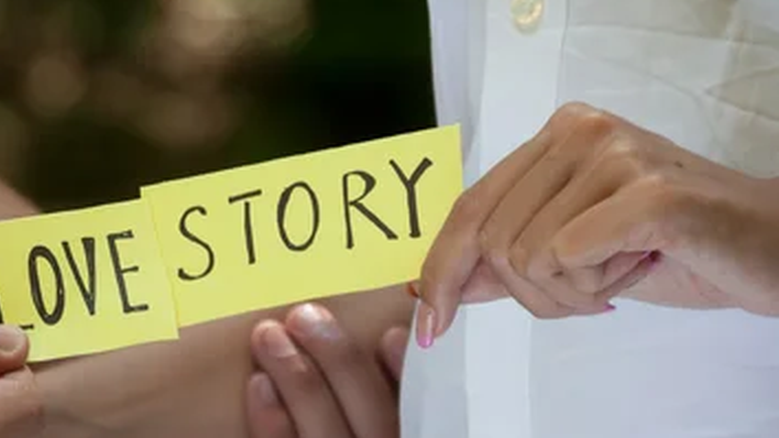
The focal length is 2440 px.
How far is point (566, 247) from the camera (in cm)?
64.5
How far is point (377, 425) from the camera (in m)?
0.866
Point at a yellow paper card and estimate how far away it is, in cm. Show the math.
Pixel: (304, 223)
Opposite edges: (166, 263), (461, 181)
Size in pixels = √((461 - 166)² + (263 - 181)²) = 306 px
Actual size ≈ 8.7 cm
Depth = focal length × actual size / size in pixels = 2440 × 8.7 / 306 = 69.4 cm
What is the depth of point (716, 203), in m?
0.637
